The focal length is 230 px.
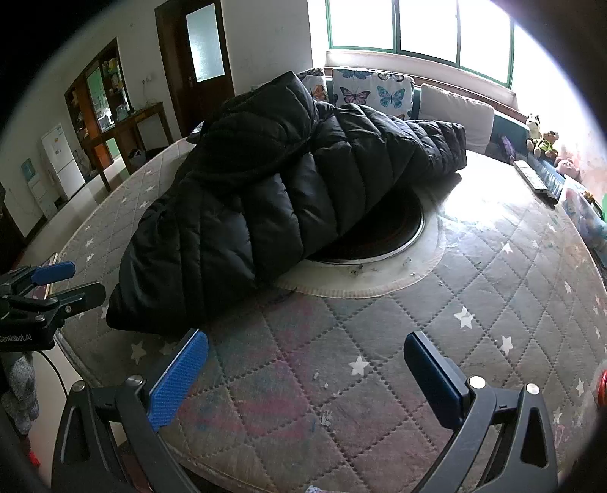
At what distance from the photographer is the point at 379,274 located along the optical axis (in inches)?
8.09

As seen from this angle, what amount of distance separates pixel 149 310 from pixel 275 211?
4.96 inches

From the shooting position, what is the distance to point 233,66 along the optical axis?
156.2 cm

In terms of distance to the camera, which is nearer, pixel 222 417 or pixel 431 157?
pixel 222 417

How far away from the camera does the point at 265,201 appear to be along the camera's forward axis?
0.188 m

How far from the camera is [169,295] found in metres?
0.148

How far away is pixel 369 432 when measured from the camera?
0.120 m

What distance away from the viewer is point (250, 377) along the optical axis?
0.152 metres

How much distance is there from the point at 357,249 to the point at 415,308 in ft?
0.269

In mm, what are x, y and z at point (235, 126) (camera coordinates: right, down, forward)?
(-65, -124, 182)

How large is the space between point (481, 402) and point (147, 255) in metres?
0.217

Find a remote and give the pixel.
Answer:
(531, 178)

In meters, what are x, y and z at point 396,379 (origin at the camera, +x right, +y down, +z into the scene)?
(0.064, 0.084, 0.143)

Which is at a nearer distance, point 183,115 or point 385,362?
point 385,362

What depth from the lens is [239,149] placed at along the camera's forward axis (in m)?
0.189

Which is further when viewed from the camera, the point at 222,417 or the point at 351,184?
the point at 351,184

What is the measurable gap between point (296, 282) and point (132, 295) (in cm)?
13.9

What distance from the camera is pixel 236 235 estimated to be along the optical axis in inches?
6.84
